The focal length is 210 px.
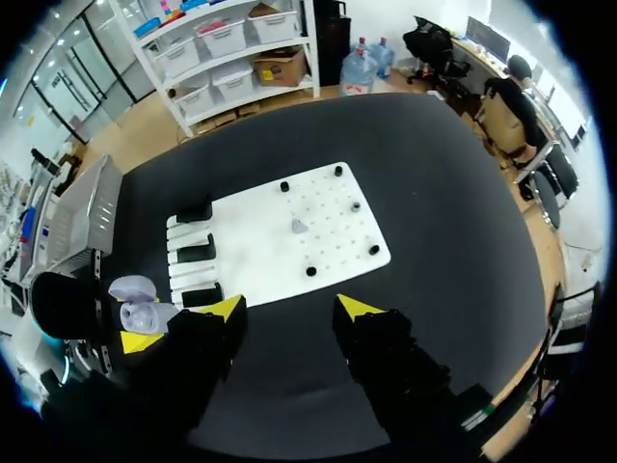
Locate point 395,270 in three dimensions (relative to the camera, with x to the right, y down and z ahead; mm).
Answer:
(124, 57, 230)

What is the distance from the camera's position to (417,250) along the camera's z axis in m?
0.236

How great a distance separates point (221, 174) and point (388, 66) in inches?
82.84

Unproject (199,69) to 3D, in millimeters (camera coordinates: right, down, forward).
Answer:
(-653, -1038, 951)

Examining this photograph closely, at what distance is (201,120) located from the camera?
1466 mm

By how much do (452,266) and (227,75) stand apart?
1.645 m

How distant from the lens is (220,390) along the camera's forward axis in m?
0.190

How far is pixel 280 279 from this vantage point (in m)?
0.236

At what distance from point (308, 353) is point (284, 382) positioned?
50 mm

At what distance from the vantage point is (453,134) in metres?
0.312

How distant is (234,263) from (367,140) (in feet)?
0.938

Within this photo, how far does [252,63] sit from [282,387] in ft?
5.719

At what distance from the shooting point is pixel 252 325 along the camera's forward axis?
22.3 centimetres

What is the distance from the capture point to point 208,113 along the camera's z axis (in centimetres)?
133.9

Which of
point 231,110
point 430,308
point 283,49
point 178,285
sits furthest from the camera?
point 231,110

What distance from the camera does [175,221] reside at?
28.1 centimetres

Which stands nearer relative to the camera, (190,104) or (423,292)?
(423,292)

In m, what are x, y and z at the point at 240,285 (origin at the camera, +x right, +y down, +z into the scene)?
(-0.069, 0.074, 0.238)

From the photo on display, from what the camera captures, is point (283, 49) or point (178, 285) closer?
point (178, 285)

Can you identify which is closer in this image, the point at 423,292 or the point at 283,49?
the point at 423,292

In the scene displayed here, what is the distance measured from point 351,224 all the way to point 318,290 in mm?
93

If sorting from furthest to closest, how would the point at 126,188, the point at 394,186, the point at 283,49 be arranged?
the point at 283,49 > the point at 126,188 > the point at 394,186

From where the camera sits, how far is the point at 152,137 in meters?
1.592
